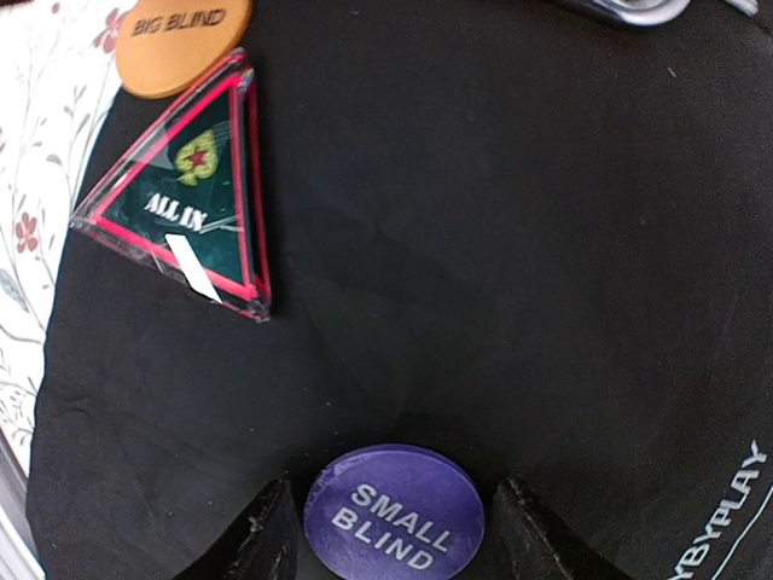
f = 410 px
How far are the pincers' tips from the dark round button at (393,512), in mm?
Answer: About 4 mm straight-line.
